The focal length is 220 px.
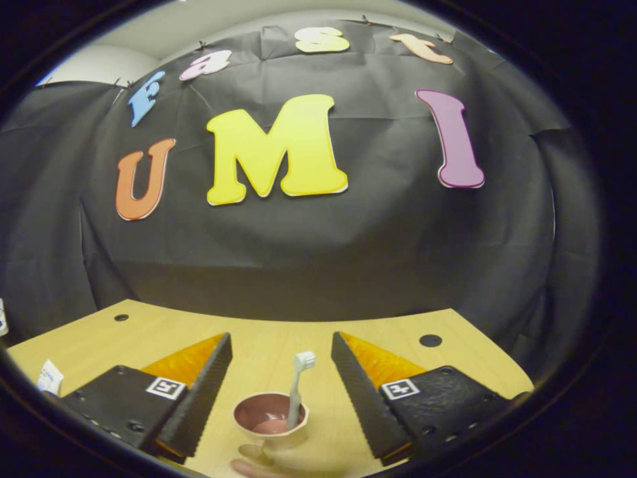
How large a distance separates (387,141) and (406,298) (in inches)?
16.68

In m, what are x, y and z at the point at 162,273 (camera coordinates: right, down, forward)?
(-0.453, 0.116, 0.496)

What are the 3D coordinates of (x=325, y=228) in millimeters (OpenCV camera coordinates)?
(16, -25, 467)

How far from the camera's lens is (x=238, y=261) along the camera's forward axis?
1.605ft

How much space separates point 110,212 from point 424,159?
102.5 cm

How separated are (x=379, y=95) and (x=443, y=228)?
1.354 feet

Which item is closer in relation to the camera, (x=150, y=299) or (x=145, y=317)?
(x=145, y=317)

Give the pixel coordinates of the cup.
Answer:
(269, 419)

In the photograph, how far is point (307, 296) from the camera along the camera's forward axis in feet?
1.645

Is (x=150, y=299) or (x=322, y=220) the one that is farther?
(x=150, y=299)

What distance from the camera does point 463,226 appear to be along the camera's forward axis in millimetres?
427

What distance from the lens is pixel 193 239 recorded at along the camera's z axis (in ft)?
1.599

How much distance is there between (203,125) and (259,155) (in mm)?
248

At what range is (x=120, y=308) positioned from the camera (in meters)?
0.472

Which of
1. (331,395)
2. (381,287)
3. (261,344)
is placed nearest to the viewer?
(331,395)

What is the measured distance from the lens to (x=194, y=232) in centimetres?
48.7

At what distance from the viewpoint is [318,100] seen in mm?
444

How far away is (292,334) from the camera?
0.462 metres
